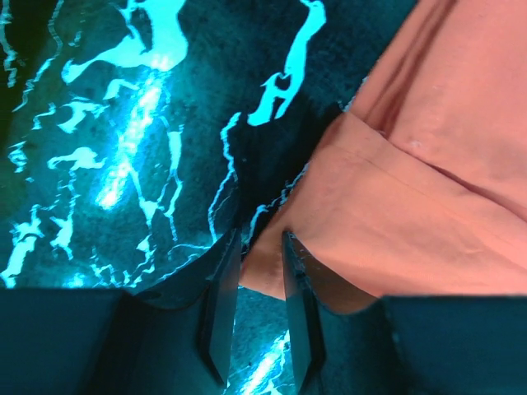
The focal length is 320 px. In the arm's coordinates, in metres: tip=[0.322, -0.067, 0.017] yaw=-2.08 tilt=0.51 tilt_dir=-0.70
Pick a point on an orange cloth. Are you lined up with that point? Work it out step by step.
Orange cloth: pixel (412, 206)
Spot straight below the gripper: (259, 238)
Error right in the image ~ 0.073 m
Error up in the image ~ 0.015 m
Image right, in the arm's axes = (cos(yaw), sin(yaw)) = (cos(-2.08), sin(-2.08)) = (-0.487, -0.873)
Image up, in the arm's axes = (-sin(yaw), cos(yaw)) = (0.873, -0.487)
Move = error right * image right + error up * image up = 0.073 * (-0.487, -0.873) + 0.015 * (0.873, -0.487) = (-0.022, -0.071) m
Target = tip + move = (0.322, -0.067) + (-0.022, -0.071) = (0.300, -0.138) m
Distance to move = sqrt((-0.022)**2 + (-0.071)**2) = 0.074 m
Lined up (within 0.02 m)? 0.074 >= 0.02, so no
